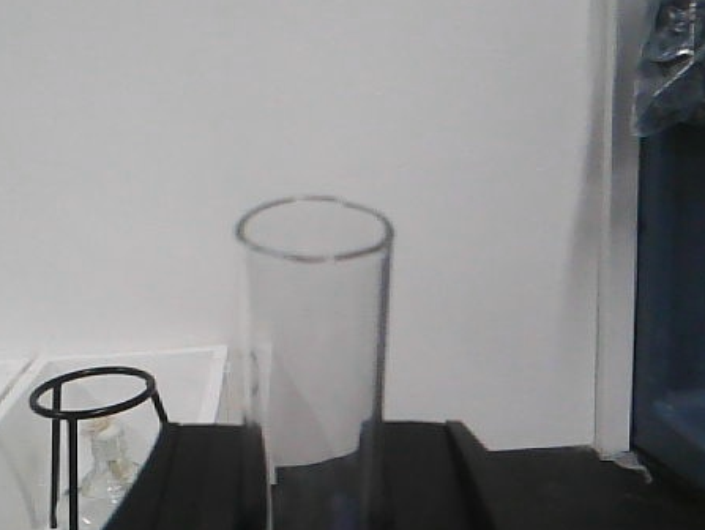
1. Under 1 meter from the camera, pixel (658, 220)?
Yes
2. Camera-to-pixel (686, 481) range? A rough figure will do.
0.61 meters, roughly.
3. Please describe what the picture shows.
The picture shows a clear, open-topped cylindrical vessel at the dark jaws of a gripper, with a ring-topped metal stand to the left and a pale wall behind.
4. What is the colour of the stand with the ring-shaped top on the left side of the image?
Black.
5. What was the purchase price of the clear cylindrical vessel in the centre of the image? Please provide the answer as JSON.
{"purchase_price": null, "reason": "The price cannot be determined from the photo."}
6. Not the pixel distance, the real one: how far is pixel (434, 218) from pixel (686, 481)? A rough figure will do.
Roughly 0.28 meters.
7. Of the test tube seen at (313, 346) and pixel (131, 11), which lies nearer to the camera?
It looks like the test tube seen at (313, 346) is nearer.
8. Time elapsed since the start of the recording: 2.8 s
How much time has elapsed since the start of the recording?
The time elapsed since the start of the recording is 2.8 seconds.
